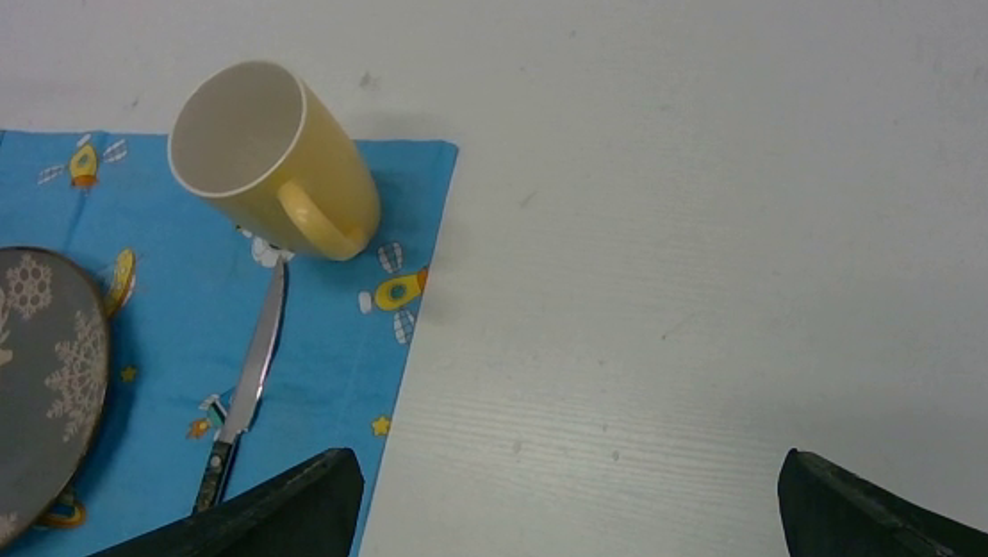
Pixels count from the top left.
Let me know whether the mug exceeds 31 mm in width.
yes
